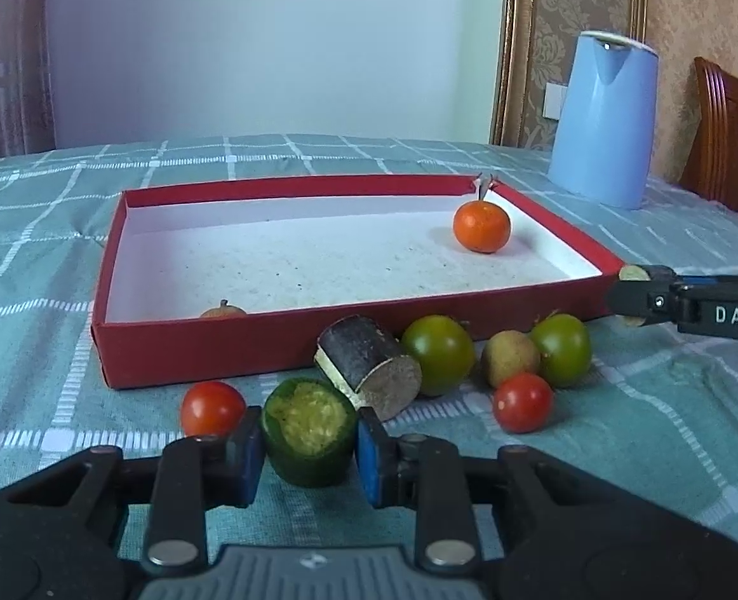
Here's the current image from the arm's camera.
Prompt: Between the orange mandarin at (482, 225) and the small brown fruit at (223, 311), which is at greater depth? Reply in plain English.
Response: Comparing the small brown fruit at (223, 311) and the orange mandarin at (482, 225), the more distant object is the orange mandarin.

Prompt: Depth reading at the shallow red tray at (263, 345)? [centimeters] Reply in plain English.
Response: From the lens, the shallow red tray at (263, 345) is about 19.4 centimetres away.

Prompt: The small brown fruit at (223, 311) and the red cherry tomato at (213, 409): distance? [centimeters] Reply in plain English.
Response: In the real scene, the small brown fruit at (223, 311) and the red cherry tomato at (213, 409) are separated by 5.4 centimetres, point to point.

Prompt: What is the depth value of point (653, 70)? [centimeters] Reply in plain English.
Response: Seen from the camera, point (653, 70) lies at a depth of 50.2 centimetres.

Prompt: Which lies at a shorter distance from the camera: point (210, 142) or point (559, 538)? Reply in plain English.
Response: Measured from the camera, the closer of point (210, 142) and point (559, 538) is point (559, 538).

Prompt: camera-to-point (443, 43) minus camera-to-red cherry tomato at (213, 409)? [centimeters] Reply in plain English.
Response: Relative to the red cherry tomato at (213, 409), point (443, 43) is further back by 91.5 centimetres.

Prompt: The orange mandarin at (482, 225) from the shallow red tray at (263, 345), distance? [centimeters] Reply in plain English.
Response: The actual distance between the orange mandarin at (482, 225) and the shallow red tray at (263, 345) is close to 20.8 centimetres.

